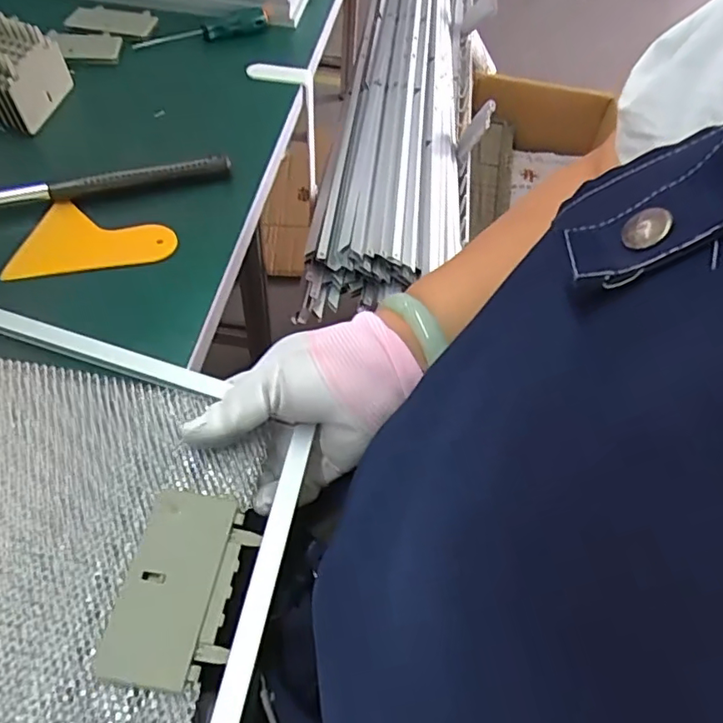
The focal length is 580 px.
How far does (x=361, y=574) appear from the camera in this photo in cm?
23.7

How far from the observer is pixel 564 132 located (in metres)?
1.037

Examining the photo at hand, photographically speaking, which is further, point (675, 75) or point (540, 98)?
point (540, 98)

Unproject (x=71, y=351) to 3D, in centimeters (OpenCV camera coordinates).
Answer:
(-17.4, -0.6, 34.7)

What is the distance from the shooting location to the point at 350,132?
734mm

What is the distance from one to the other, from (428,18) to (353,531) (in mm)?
868

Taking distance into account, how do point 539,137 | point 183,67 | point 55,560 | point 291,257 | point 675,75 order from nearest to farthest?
point 675,75, point 55,560, point 183,67, point 539,137, point 291,257

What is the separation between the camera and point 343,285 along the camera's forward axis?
627 millimetres

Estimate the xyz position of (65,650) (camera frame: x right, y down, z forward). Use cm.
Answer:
(-13.0, 12.7, 26.0)

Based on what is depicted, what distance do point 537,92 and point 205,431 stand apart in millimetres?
945

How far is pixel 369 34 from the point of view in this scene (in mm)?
850

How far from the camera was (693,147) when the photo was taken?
0.615 ft

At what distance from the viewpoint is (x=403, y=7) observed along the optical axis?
0.890 meters

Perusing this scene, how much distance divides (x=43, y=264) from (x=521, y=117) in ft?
2.857

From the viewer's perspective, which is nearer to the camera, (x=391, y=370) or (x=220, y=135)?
(x=391, y=370)

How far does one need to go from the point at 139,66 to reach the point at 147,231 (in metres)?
0.272

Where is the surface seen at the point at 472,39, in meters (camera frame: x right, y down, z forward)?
(0.195, -0.564, 0.991)

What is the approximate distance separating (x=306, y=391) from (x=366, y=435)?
0.138 feet

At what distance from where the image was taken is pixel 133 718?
24.7 cm

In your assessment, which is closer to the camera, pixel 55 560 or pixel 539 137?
pixel 55 560

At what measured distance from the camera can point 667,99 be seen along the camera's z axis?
23.6 cm

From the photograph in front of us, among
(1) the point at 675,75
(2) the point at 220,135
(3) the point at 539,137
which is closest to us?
(1) the point at 675,75

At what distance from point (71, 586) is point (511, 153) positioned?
0.976m
